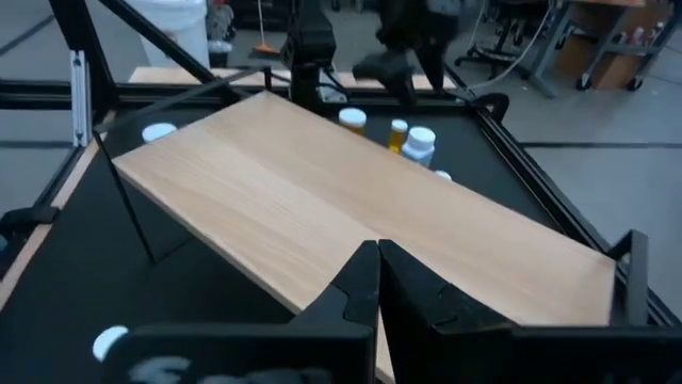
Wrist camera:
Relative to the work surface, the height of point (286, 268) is 14.6 cm.
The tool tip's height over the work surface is 26.9 cm.
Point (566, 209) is 1.7 cm above the work surface.
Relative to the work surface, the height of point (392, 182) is 14.6 cm.
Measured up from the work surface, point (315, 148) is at 14.6 cm.
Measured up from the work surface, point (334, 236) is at 14.6 cm.
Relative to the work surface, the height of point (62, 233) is 0.0 cm.
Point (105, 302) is 0.0 cm above the work surface.
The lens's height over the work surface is 35.6 cm.
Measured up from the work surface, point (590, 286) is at 14.8 cm.
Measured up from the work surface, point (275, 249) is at 14.6 cm.
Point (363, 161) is 14.6 cm above the work surface.
